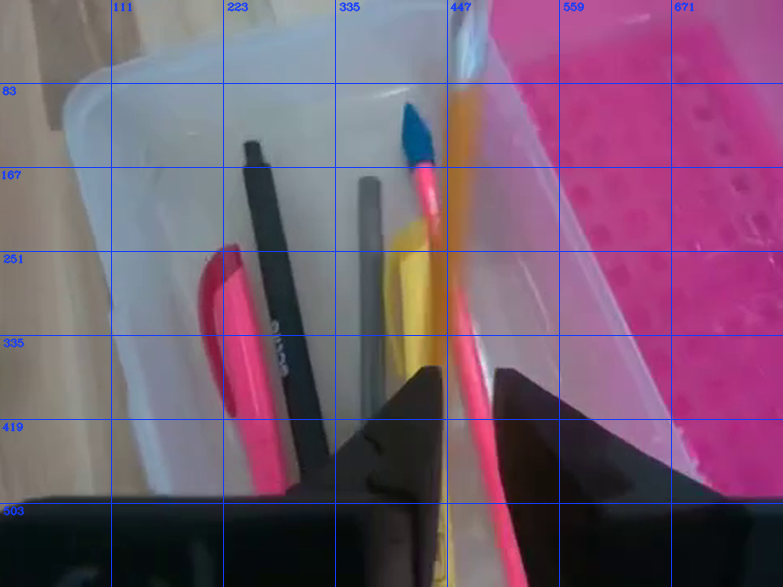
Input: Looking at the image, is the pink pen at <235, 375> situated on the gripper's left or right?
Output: left
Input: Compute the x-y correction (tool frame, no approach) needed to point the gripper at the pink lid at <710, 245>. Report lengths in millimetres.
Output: right 102 mm, then up 4 mm
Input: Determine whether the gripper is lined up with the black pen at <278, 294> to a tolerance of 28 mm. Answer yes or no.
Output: no
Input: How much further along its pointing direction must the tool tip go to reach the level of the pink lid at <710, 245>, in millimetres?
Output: roughly 102 mm
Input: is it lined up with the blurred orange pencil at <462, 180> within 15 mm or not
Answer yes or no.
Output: no
